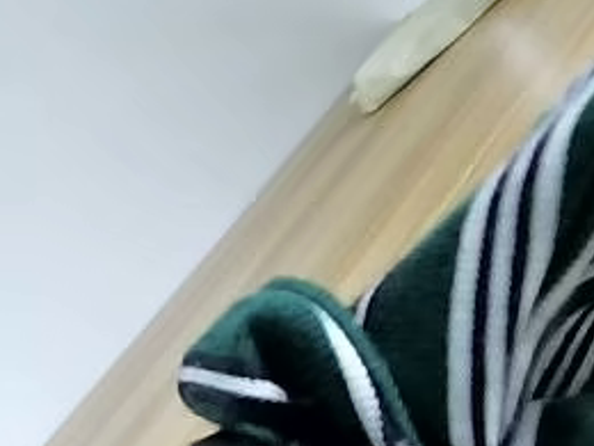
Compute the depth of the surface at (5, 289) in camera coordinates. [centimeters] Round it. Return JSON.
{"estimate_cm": 63}

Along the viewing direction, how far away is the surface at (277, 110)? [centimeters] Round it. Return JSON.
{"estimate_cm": 83}

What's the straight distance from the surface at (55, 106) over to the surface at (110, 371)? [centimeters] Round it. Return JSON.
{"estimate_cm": 26}

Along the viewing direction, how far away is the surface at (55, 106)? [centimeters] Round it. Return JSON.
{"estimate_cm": 69}

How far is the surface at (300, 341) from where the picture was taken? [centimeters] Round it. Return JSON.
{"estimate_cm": 8}

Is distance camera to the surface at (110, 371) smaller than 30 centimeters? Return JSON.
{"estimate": false}

